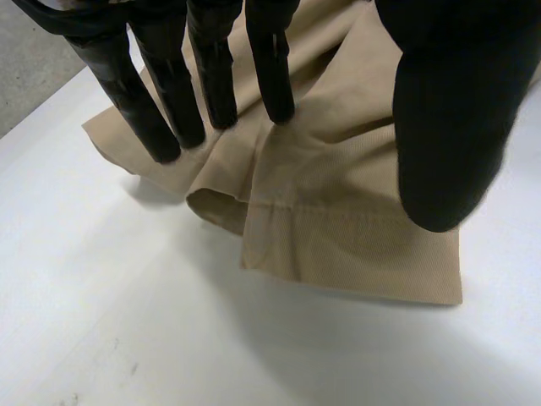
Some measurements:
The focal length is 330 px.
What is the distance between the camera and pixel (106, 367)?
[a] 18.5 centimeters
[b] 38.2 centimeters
[a] 18.5 centimeters
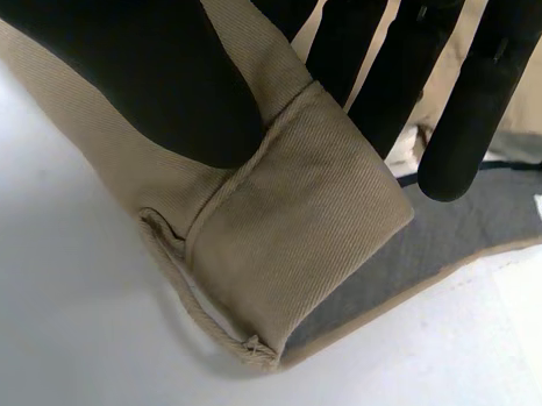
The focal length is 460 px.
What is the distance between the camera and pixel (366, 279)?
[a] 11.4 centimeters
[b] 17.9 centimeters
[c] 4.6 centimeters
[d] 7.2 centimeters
[b] 17.9 centimeters
